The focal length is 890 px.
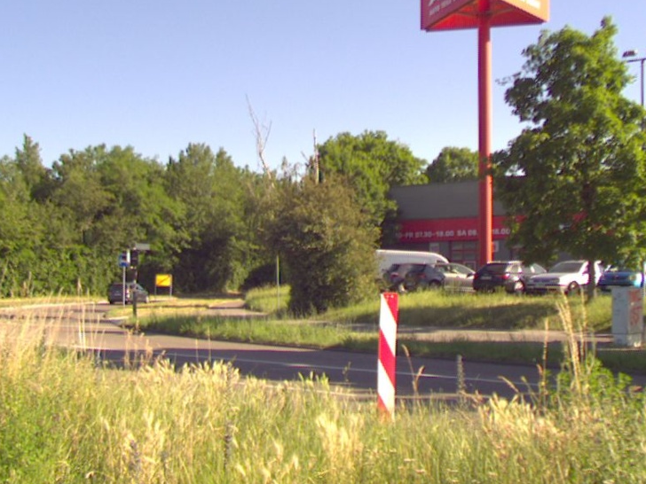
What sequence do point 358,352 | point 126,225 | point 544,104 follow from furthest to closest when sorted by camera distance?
point 126,225 > point 544,104 > point 358,352

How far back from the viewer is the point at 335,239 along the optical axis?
35.8m

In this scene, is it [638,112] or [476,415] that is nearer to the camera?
[476,415]

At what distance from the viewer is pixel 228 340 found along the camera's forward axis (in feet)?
84.3

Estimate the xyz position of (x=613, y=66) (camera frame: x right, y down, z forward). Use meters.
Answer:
(9.52, -5.64, 30.46)

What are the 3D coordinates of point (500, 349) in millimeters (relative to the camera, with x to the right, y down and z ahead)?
(3835, 2298, 19816)

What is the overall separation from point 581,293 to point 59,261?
1981 inches

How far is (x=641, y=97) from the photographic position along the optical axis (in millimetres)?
30451

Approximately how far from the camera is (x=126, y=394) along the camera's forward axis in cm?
825

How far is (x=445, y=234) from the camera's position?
63.1m

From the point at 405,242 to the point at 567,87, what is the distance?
120ft

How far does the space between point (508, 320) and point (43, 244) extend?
55.4 m

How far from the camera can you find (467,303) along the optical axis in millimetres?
33299

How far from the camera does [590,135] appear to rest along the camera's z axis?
89.5 ft

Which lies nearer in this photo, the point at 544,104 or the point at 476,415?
the point at 476,415

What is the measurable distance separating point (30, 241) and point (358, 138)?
3005cm

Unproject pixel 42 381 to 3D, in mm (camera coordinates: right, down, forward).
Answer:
(-2164, 1042, 6621)

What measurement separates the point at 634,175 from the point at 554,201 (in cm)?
241

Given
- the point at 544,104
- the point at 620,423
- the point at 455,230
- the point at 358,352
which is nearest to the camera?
the point at 620,423

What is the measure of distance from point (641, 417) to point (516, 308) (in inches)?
783

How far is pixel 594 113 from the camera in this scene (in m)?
27.2

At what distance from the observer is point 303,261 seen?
36634mm

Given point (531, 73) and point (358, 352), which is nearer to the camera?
point (358, 352)
